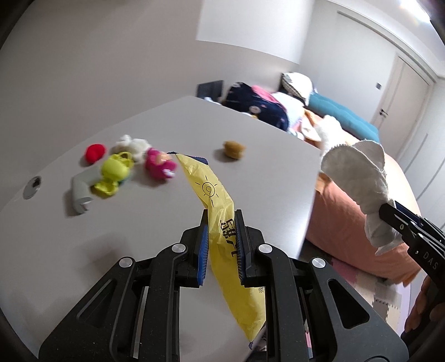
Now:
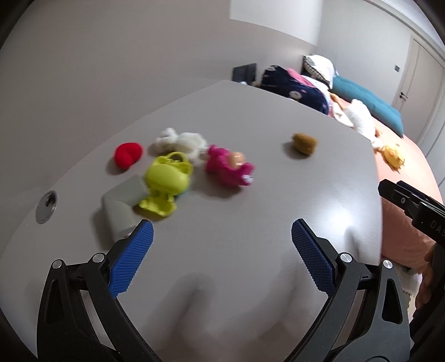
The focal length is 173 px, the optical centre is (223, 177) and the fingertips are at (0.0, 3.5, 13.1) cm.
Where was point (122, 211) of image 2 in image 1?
[83, 188]
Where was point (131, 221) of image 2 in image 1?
[87, 194]
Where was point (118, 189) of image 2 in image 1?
[82, 174]
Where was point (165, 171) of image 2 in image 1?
[113, 164]
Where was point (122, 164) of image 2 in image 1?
[90, 159]
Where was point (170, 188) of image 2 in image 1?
[114, 176]
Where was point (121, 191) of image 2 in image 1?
[84, 175]
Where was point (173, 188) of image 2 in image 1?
[116, 175]
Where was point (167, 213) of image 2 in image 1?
[111, 193]
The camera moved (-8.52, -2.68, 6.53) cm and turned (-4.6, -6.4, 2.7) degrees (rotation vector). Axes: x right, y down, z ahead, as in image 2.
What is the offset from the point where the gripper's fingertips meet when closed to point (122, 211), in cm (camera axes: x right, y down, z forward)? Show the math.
In image 1: (83, 188)
Lens distortion: significant, but it mostly cancels in the depth
Without the rotation = (83, 188) rotated by (4.6, 6.4, -2.7) degrees = (113, 179)
Shift in y = 179 - 211 = -32 px
Pixels from centre = 179 - 177 = 2 px
Depth = (focal length · move down - pixels from centre · move ahead) / shift = (173 · (-2.68) - 2 · 6.53) / (-32) = (-463.64 - 13.06) / (-32) = -476.7 / (-32) = 14.9 cm
Right of the camera ≈ -10.1 cm
Down from the camera ≈ 3.4 cm
From the fingertips = (right, down, depth) - fingertips = (-10.1, 3.4, 14.9) - (0.0, 3.5, 13.1) = (-10.1, -0.1, 1.8) cm
Between the fingers? no
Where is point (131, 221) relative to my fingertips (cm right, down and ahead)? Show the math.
In image 1: (87, 194)
Lens distortion: significant, but it mostly cancels in the depth
Without the rotation = (87, 194) rotated by (4.6, 6.4, -2.7) degrees = (117, 185)
Shift in y = 185 - 221 = -36 px
Pixels from centre = 185 - 177 = 8 px
Depth = (focal length · move down - pixels from centre · move ahead) / shift = (173 · (-2.68) - 8 · 6.53) / (-36) = (-463.64 - 52.24) / (-36) = -515.88 / (-36) = 14.3 cm
Right of the camera ≈ -8.7 cm
Down from the camera ≈ 4.2 cm
From the fingertips = (right, down, depth) - fingertips = (-8.7, 4.2, 14.3) - (0.0, 3.5, 13.1) = (-8.7, 0.7, 1.2) cm
Between the fingers? no
